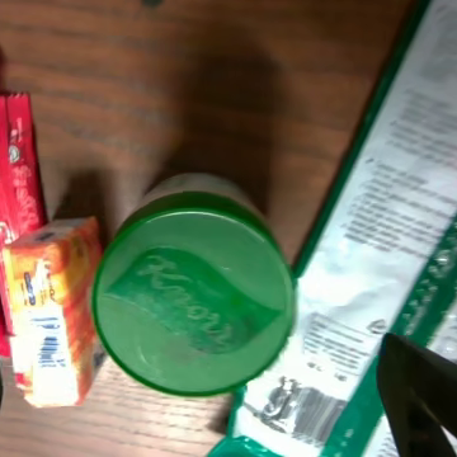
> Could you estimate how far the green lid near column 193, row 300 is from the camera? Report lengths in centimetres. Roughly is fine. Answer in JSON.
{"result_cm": 13}
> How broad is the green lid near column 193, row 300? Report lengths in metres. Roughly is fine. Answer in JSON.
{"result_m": 0.07}
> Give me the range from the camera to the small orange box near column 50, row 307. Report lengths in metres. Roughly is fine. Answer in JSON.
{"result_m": 0.17}
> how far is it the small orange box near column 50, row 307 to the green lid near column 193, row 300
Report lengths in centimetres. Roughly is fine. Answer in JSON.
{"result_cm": 7}
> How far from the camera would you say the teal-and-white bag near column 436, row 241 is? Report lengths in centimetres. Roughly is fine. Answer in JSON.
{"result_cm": 19}
